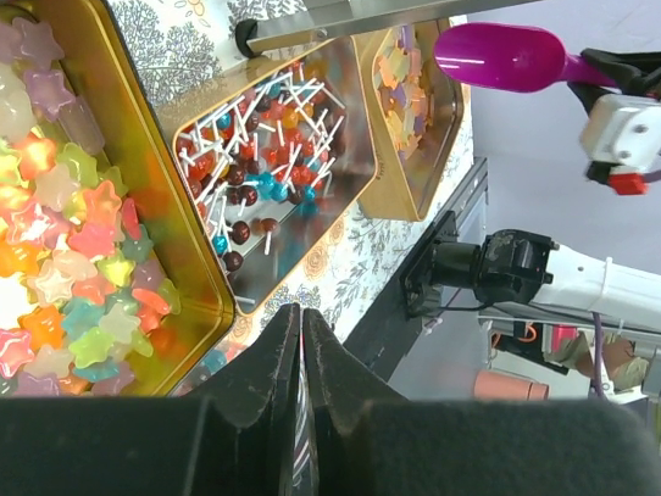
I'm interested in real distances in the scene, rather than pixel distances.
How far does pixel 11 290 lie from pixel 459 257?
1.750 ft

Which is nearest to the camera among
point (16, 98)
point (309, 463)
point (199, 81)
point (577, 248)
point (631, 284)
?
point (309, 463)

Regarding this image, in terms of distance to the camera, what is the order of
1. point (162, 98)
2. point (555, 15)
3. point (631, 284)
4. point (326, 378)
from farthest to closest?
point (555, 15) > point (631, 284) > point (162, 98) > point (326, 378)

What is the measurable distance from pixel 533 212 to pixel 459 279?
328mm

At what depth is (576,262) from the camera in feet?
1.863

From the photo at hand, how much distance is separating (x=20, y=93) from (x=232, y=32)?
154 mm

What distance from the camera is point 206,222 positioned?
0.945ft

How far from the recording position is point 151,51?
0.842ft

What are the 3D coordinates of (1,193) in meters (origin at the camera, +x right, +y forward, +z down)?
(-0.135, 0.189, -0.023)

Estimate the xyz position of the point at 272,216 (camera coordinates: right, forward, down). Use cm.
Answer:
(-4.2, 34.5, -2.3)

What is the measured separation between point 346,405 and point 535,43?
1.511ft

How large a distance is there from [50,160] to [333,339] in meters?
0.165

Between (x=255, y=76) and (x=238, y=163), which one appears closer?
(x=255, y=76)

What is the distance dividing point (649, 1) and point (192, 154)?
68.2cm

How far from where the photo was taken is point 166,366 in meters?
0.239

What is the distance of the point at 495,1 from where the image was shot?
0.229 m

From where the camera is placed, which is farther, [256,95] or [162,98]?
[256,95]

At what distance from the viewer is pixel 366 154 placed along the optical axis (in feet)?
1.286

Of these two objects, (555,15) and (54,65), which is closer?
(54,65)

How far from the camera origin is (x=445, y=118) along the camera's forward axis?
563 millimetres

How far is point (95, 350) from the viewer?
0.223m

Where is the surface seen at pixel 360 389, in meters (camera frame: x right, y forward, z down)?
(0.005, 0.082, 0.024)

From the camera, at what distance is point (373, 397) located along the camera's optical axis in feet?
0.258
